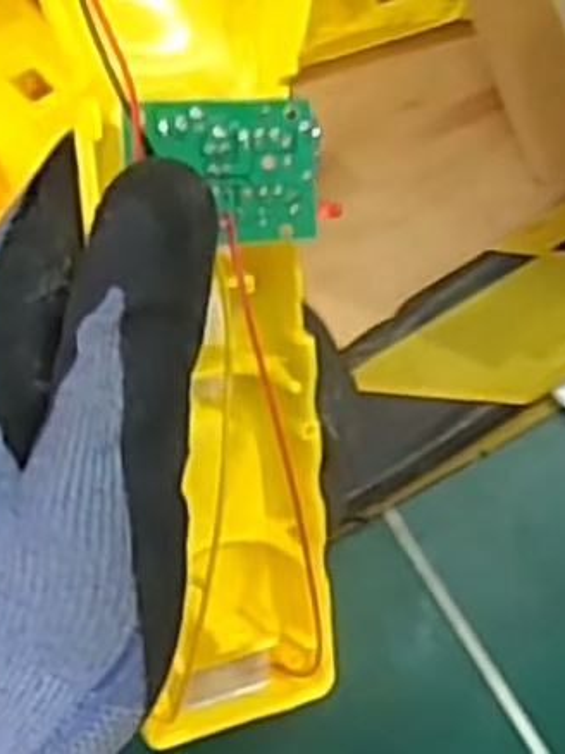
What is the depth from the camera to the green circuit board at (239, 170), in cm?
21.5
